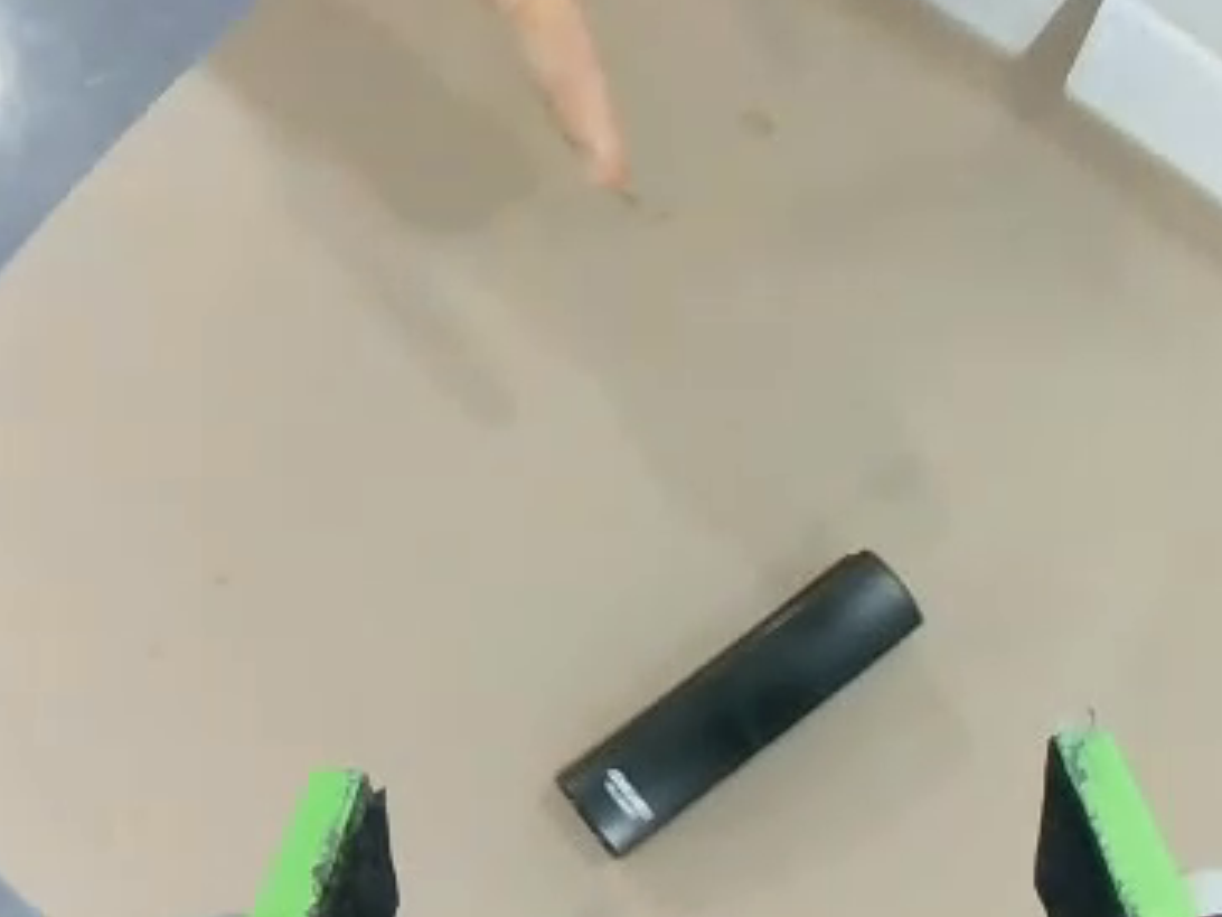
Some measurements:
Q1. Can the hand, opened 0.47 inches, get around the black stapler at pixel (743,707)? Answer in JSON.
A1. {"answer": false}

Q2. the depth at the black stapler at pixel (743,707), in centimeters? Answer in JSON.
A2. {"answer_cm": 33.3}

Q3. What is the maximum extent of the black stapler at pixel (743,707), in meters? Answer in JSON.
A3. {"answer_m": 0.112}

